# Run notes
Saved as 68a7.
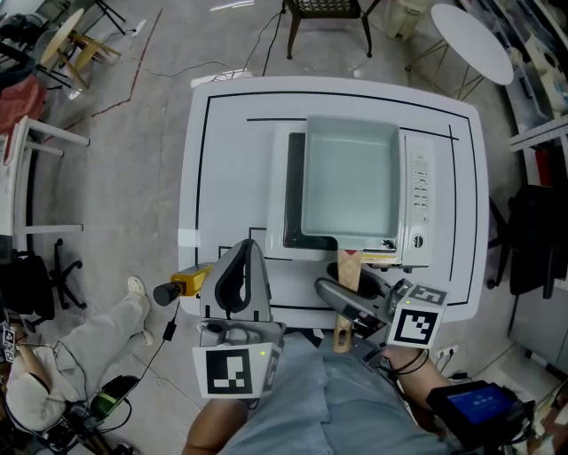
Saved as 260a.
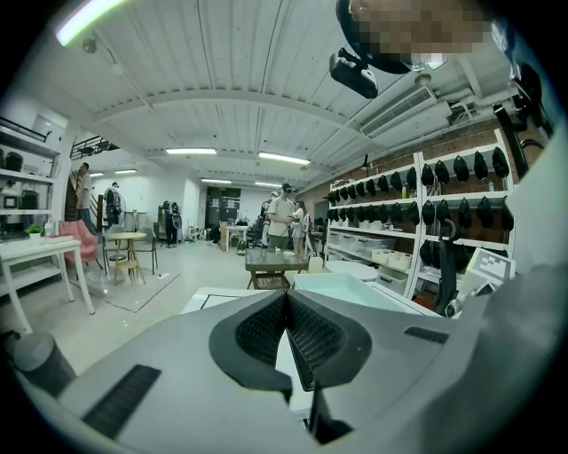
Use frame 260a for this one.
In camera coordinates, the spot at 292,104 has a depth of 1.7 metres.
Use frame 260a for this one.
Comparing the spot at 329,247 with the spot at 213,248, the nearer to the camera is the spot at 329,247.
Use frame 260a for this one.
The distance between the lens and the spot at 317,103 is 1.7 metres.
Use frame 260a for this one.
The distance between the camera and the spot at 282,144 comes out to 3.2 metres.
